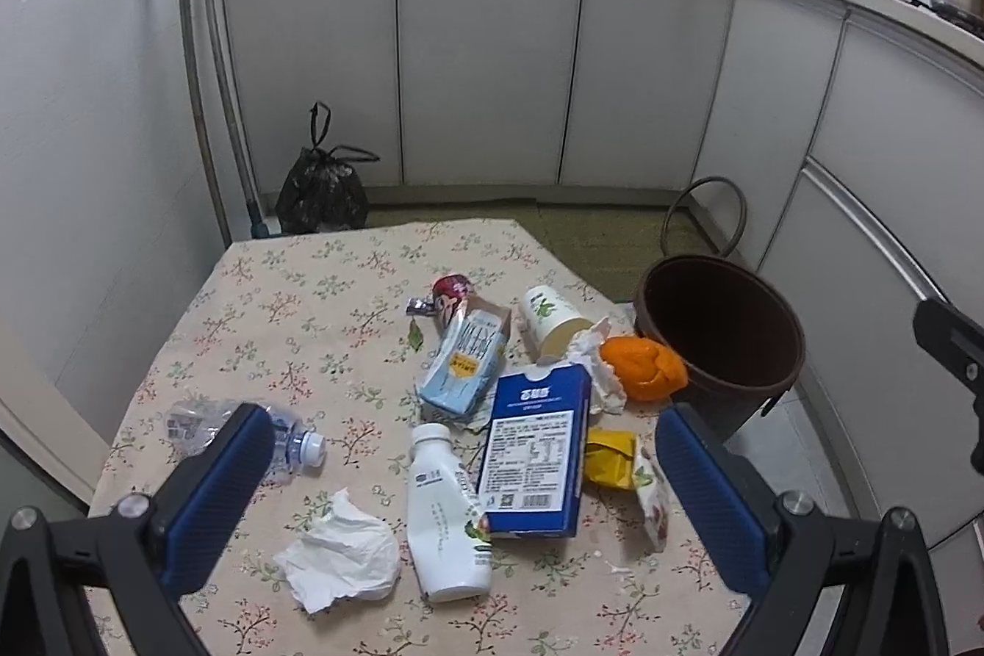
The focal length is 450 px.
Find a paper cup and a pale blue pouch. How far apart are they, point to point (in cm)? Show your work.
Paper cup: at (552, 319), depth: about 46.7 cm
Pale blue pouch: at (468, 360), depth: about 44.0 cm
Gap across the image: about 9.6 cm
Depth gap = 46.7 - 44.0 = 2.7 cm
Distance = sqrt(gap across the image^2 + depth gap^2) = sqrt(9.6^2 + 2.7^2) = 10.0 cm
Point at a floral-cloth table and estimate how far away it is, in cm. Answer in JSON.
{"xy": [306, 334], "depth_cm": 51.8}
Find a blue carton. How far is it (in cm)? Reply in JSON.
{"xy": [538, 452], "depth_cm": 36.0}
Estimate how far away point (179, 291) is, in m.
0.72
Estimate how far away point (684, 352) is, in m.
0.71
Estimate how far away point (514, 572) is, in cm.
32.4
